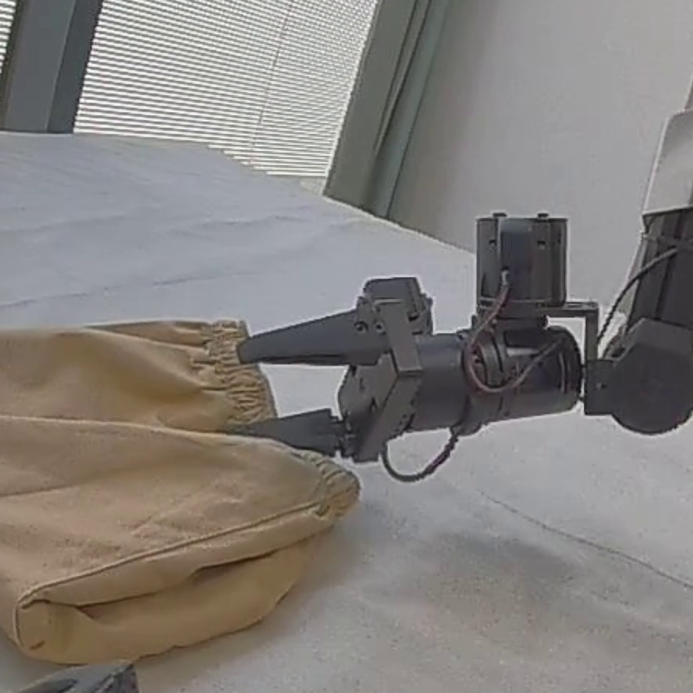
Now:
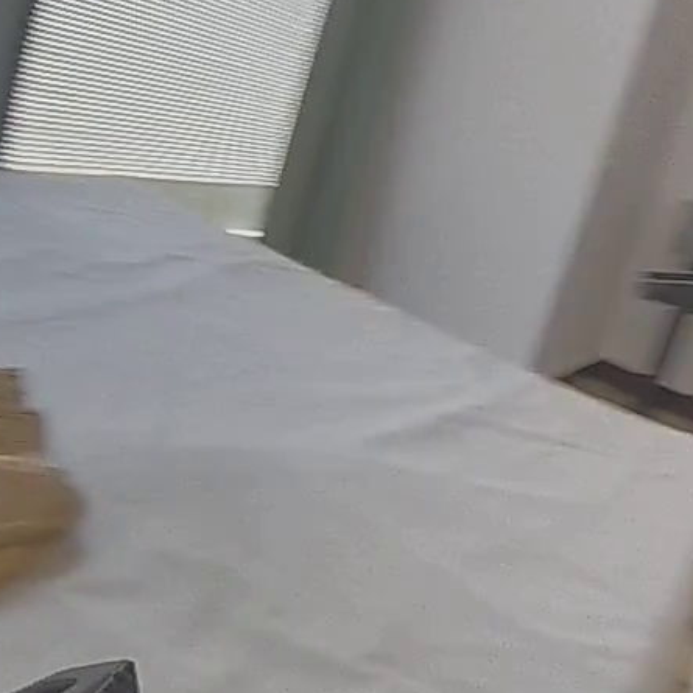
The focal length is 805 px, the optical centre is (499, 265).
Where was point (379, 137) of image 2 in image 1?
[445, 102]
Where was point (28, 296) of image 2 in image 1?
[155, 255]
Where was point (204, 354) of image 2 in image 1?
hidden
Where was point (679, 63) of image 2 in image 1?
out of view
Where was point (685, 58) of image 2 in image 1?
out of view
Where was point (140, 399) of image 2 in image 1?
hidden
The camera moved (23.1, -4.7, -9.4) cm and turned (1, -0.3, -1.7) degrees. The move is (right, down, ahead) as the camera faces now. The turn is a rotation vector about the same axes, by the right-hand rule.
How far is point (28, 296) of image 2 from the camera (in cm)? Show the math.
In image 1: (155, 255)
Lens distortion: too large to triangulate
Estimated depth ≈ 95.3 cm
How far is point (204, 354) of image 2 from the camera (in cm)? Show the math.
In image 1: hidden, so can't triangulate
Estimated depth ≈ 99.0 cm
